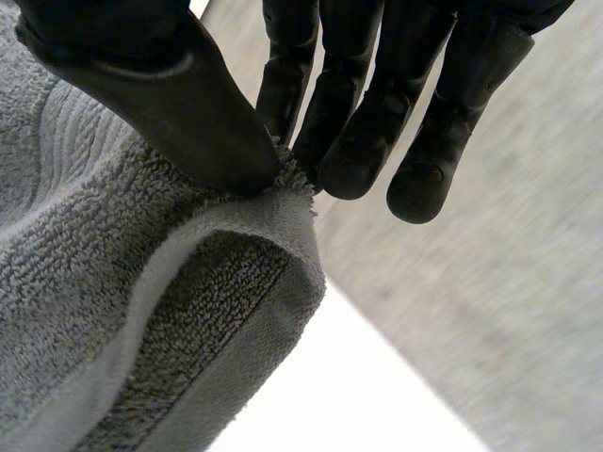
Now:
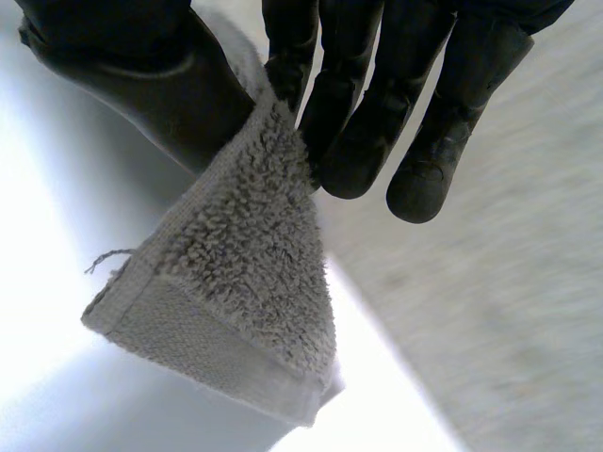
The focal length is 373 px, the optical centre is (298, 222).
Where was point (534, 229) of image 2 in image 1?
[482, 239]
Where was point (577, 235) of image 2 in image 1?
[513, 240]
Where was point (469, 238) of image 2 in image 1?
[436, 252]
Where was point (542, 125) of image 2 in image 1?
[474, 159]
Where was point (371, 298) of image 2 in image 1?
[368, 310]
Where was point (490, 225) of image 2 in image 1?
[449, 240]
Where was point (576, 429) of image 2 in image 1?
[538, 388]
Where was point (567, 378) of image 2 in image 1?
[526, 349]
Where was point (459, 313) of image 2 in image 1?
[438, 312]
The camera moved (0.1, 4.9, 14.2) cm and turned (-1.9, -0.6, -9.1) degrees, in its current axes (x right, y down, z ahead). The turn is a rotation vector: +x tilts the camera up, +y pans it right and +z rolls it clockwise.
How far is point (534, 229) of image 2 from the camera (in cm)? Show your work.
Match in image 1: (482, 239)
Lens distortion: small
Without the rotation = (482, 239) rotated by (1.9, 0.6, 9.1) degrees = (482, 256)
Parallax in x = 482 - 534 = -52 px
Pixels from centre = 482 - 298 = 184 px
Depth = (focal length × move right - pixels from centre × move ahead) / parallax = (373 × 0.1 - 184 × 14.2) / (-52) = (37.3 - 2612.8) / (-52) = -2575.5 / (-52) = 49.5 cm
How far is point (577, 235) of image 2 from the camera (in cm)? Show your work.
Match in image 1: (513, 240)
Lens distortion: small
Without the rotation = (513, 240) rotated by (1.9, 0.6, 9.1) degrees = (513, 262)
Parallax in x = 513 - 577 = -64 px
Pixels from centre = 513 - 298 = 215 px
Depth = (focal length × move right - pixels from centre × move ahead) / parallax = (373 × 0.1 - 215 × 14.2) / (-64) = (37.3 - 3053) / (-64) = -3015.7 / (-64) = 47.1 cm
